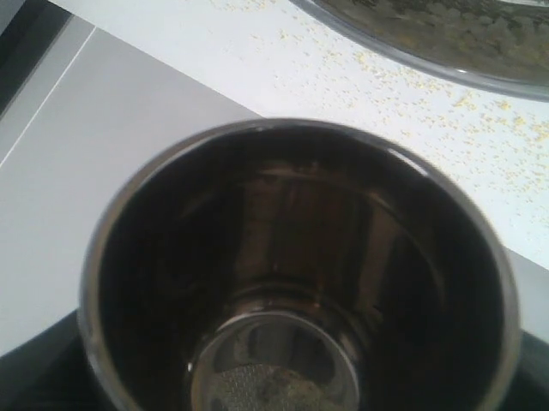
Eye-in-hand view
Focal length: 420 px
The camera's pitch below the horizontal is 7 degrees.
